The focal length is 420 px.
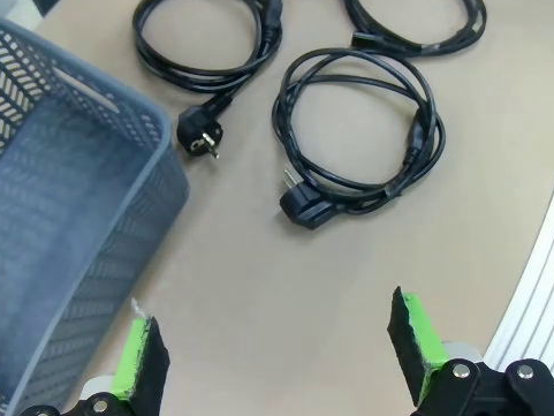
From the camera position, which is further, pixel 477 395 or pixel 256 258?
pixel 256 258

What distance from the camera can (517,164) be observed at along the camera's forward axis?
1.252 feet

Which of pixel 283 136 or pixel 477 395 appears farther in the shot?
pixel 283 136

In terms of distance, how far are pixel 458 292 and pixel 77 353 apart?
33.1 cm

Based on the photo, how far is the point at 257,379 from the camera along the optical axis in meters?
0.34

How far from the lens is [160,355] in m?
0.14

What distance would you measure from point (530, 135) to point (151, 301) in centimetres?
41.6

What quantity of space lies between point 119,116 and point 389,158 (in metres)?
0.24

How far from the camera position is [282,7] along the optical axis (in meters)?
0.41

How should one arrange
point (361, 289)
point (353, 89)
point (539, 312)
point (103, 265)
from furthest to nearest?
point (539, 312) > point (353, 89) > point (361, 289) > point (103, 265)

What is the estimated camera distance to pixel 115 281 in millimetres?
294

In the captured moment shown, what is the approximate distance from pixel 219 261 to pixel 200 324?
0.188 feet

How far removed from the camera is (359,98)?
39.3 cm

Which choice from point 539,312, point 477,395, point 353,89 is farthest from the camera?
point 539,312

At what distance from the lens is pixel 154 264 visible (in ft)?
1.17

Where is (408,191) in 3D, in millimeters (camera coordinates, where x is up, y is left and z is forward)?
(15, -121, 374)

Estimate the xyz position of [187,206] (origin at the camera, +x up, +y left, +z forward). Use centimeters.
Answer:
(0.1, 8.0, 36.9)

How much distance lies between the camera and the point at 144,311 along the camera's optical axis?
348 millimetres

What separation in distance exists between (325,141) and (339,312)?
15.6 centimetres

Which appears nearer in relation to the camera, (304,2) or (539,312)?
(304,2)

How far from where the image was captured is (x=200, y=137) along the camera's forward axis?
352mm

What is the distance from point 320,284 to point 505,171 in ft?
0.72

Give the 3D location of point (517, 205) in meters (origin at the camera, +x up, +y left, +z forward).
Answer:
(0.003, -0.241, 0.372)
